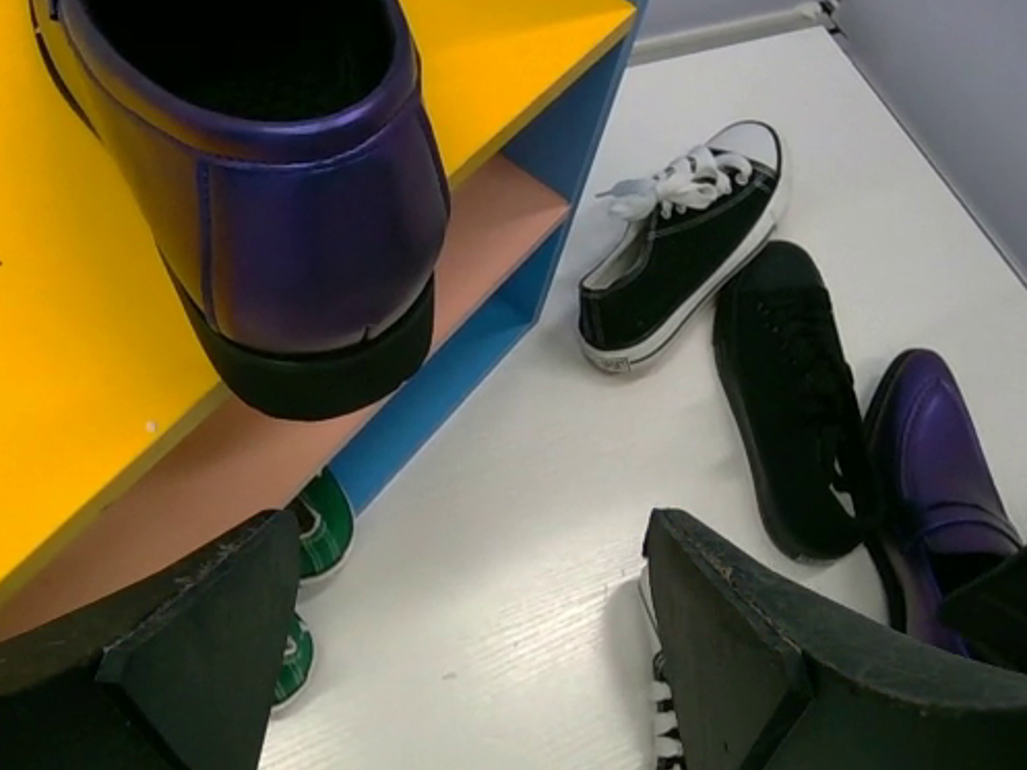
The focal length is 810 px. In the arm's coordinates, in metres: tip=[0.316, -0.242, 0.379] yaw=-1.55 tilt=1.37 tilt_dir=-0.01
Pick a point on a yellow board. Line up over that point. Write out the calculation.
Yellow board: at (23, 366)
Where the gripper would land: (405, 750)
Offset right in the picture ≈ -0.130 m
Offset up in the picture ≈ 0.079 m
Picture right, in the arm's axes = (cos(yaw), sin(yaw)) = (cos(-1.55), sin(-1.55)) = (0.021, -1.000)
Picture up, in the arm's axes = (-sin(yaw), cos(yaw)) = (1.000, 0.021)
Move = offset right * picture right + offset up * picture up = -0.130 * (0.021, -1.000) + 0.079 * (1.000, 0.021) = (0.076, 0.132) m
Target = tip + move = (0.316, -0.242) + (0.076, 0.132) = (0.392, -0.110) m
Length of the move = sqrt(0.076^2 + 0.132^2) = 0.152 m
Lined up before the move (within 0.02 m)? 0.152 >= 0.02, so no
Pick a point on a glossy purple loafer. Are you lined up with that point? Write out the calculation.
Glossy purple loafer: at (238, 62)
Where the gripper would land: (405, 750)
Offset right in the picture ≈ -0.075 m
Offset up in the picture ≈ 0.179 m
Picture right, in the arm's axes = (cos(yaw), sin(yaw)) = (cos(-1.55), sin(-1.55)) = (0.021, -1.000)
Picture up, in the arm's axes = (-sin(yaw), cos(yaw)) = (1.000, 0.021)
Move = offset right * picture right + offset up * picture up = -0.075 * (0.021, -1.000) + 0.179 * (1.000, 0.021) = (0.177, 0.079) m
Target = tip + move = (0.316, -0.242) + (0.177, 0.079) = (0.493, -0.163) m
Length of the move = sqrt(0.177^2 + 0.079^2) = 0.194 m
Lined up (within 0.02 m)? 0.194 >= 0.02, so no
